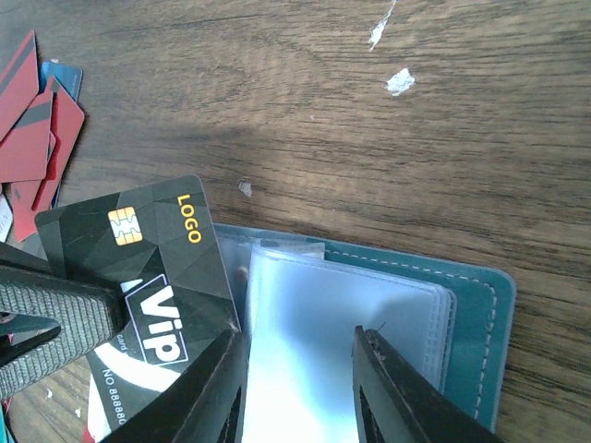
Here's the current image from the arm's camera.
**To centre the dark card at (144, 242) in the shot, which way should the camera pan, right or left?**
left

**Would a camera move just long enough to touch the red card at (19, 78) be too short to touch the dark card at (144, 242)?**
no

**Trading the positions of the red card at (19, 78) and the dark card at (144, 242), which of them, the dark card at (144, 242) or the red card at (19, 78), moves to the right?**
the red card

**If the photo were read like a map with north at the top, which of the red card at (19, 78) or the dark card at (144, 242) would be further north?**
the red card

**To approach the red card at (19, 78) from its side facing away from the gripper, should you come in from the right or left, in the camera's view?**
left

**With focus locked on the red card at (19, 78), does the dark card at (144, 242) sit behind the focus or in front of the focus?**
in front of the focus

